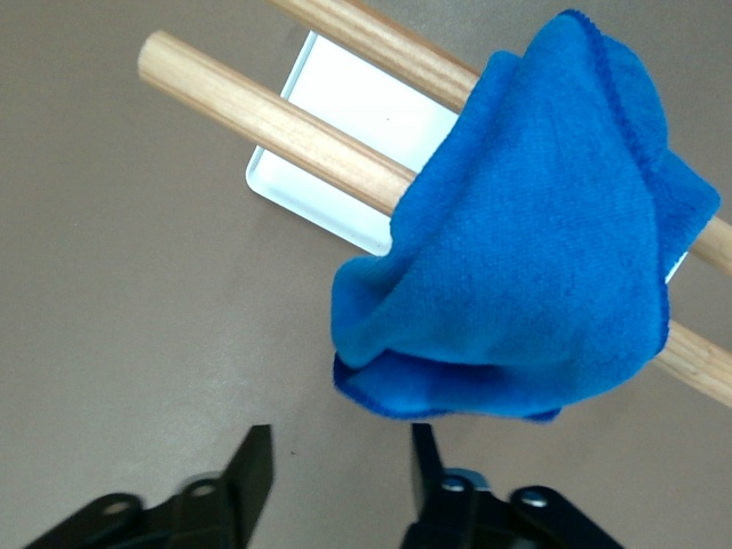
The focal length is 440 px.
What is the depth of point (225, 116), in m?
0.12
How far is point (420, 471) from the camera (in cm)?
12.5
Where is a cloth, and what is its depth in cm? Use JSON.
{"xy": [539, 251], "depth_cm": 10.9}
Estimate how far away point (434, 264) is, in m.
0.11
